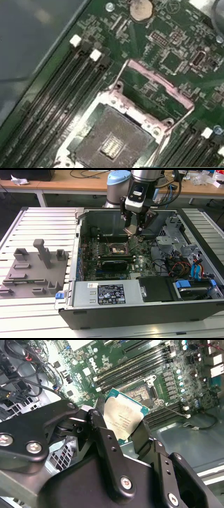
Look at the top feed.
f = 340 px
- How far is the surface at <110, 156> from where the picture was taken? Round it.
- 31 cm
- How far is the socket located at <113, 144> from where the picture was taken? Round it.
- 30 cm
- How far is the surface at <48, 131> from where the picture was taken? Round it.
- 32 cm
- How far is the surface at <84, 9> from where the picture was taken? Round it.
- 31 cm
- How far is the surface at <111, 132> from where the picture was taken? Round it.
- 30 cm
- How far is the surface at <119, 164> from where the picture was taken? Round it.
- 31 cm
